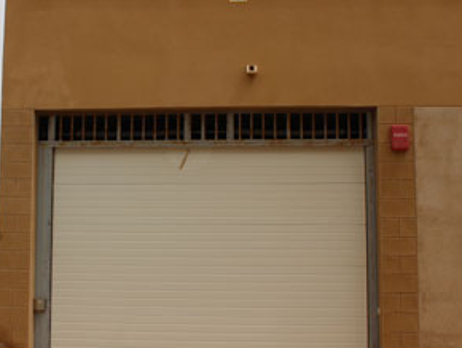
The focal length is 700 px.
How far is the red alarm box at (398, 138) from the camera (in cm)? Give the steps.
Opposite edges: (400, 124), (400, 152)
Actual size ≈ 36.4 cm
Size in the image = 152 - 124 = 28 px
Depth = focal length * actual size / size in the image = 700 * 36.4 / 28 = 910.0 cm
